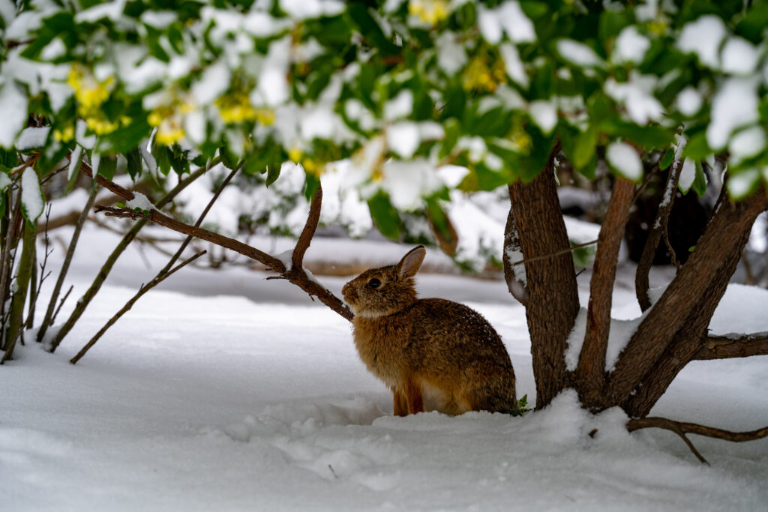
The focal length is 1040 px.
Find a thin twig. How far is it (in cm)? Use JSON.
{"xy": [118, 251], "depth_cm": 165.9}
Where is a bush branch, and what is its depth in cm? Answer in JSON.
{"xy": [130, 305], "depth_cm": 159.0}
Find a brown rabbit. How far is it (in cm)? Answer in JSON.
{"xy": [427, 345], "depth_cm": 156.0}
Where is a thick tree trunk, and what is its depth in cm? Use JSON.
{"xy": [546, 279], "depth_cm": 140.0}
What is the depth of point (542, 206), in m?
1.39
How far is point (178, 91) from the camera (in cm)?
99.1
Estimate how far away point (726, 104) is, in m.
0.94
